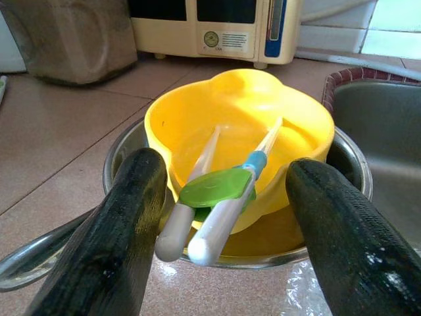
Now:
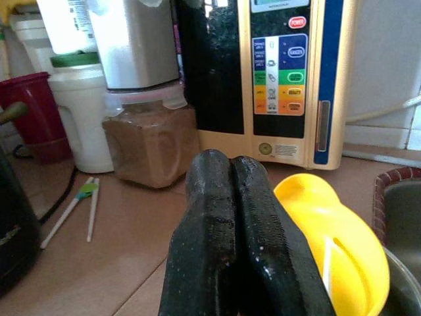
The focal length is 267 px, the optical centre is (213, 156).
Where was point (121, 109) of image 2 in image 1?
out of view
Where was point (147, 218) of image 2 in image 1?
[66, 114]
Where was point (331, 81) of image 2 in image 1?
out of view
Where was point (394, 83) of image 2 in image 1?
out of view
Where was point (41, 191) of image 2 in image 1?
out of view
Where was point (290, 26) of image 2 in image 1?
out of view
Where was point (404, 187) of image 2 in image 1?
[354, 88]
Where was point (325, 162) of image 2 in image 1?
[277, 55]
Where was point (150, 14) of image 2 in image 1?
out of view
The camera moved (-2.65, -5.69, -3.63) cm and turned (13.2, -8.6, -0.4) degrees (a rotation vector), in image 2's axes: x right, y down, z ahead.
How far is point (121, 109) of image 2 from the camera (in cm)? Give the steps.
Same point in image 1: out of view, so can't triangulate
Estimated depth ≈ 35.8 cm
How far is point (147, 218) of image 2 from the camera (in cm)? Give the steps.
Same point in image 1: (66, 114)
Lens distortion: small
Corrected for the turn = (66, 114) rotated by (-13.2, 8.6, 0.4) degrees = (116, 176)
Parallax in y = 176 - 218 = -42 px
Pixels from centre = 176 - 156 = 20 px
Depth = (focal length * move down - pixels from centre * move ahead) / parallax = (267 * (-5.69) - 20 * (-3.63)) / (-42) = (-1519.23 - (-72.6)) / (-42) = -1446.63 / (-42) = 34.4 cm
